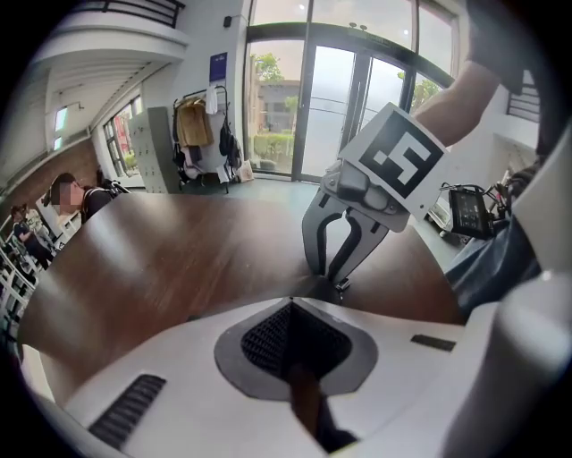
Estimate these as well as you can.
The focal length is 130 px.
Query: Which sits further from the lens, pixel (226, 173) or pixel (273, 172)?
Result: Farther: pixel (273, 172)
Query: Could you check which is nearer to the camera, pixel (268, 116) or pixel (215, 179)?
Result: That's pixel (268, 116).
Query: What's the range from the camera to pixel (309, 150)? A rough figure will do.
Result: Close to 2.1m.
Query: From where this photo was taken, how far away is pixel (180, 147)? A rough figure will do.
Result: Pixel (180, 147) sits about 1.6m away.
